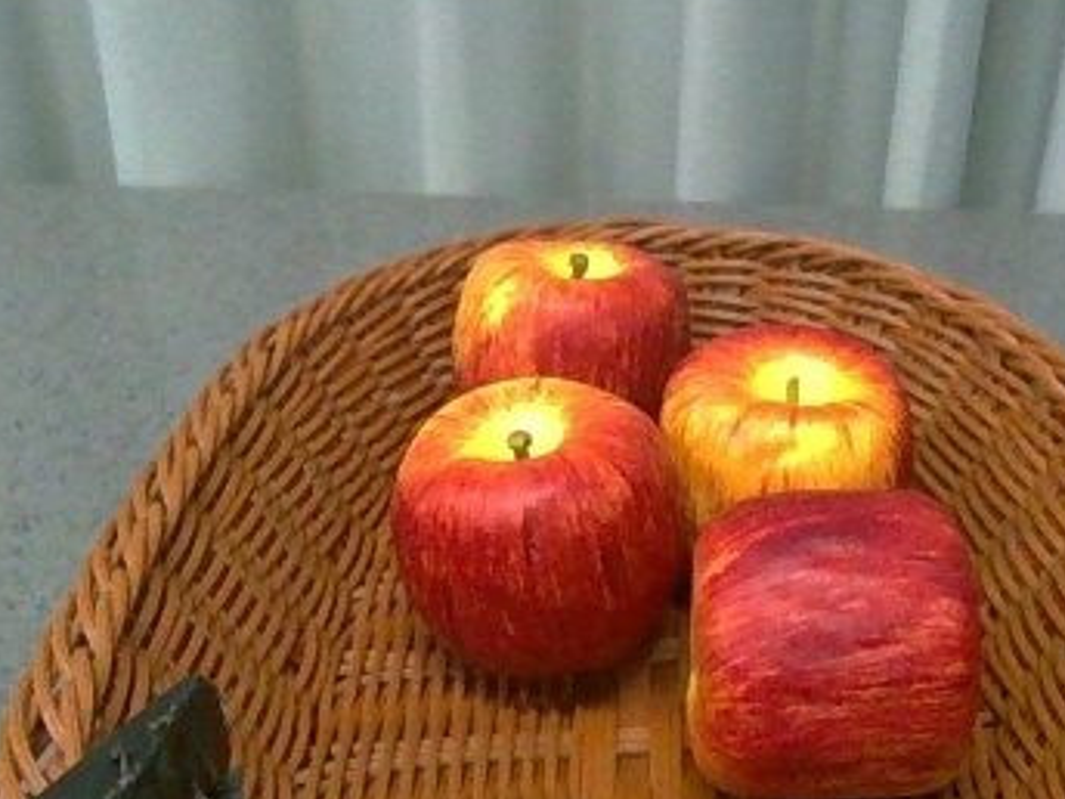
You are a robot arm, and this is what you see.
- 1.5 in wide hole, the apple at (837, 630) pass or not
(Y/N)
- N
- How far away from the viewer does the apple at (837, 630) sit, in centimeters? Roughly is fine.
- Depth: 24 cm.
